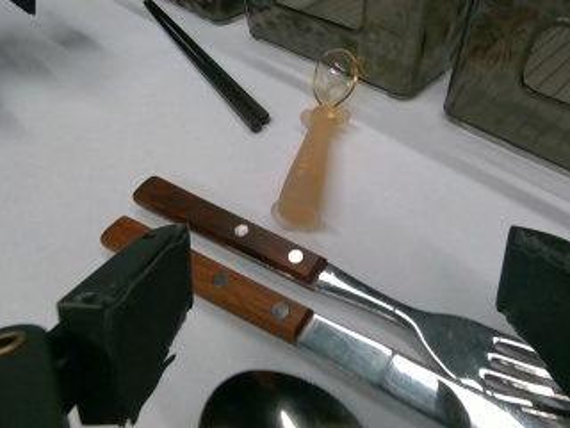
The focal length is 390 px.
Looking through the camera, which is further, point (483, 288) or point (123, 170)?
point (123, 170)

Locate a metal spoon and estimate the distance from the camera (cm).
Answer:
(280, 405), 11.1 cm

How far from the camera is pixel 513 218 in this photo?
161 millimetres

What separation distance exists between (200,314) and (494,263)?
0.116 meters

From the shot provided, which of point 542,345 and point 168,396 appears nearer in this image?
point 542,345

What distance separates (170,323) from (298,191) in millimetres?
100

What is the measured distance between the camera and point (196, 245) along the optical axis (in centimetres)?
17.0

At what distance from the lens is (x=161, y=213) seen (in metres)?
0.177

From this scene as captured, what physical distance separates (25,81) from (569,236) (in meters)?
0.353

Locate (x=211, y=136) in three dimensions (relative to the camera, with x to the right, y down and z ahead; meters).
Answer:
(-0.041, -0.044, 0.222)

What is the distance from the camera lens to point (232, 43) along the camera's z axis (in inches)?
11.65

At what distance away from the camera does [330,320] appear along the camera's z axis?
0.446ft

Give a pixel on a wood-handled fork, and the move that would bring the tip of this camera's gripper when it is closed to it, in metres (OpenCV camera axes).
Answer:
(312, 268), offset (-0.004, 0.014, 0.035)

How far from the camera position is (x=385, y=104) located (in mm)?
224

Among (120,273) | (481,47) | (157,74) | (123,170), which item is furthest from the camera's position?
(157,74)

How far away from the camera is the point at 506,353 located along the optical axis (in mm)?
123

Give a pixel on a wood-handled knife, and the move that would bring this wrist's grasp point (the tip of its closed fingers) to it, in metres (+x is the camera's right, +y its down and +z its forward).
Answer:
(285,316), offset (-0.015, 0.029, 0.023)

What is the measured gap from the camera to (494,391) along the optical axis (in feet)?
0.381

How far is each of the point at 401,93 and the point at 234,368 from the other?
17.4cm

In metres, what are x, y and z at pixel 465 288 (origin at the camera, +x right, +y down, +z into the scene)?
(0.069, 0.028, 0.143)
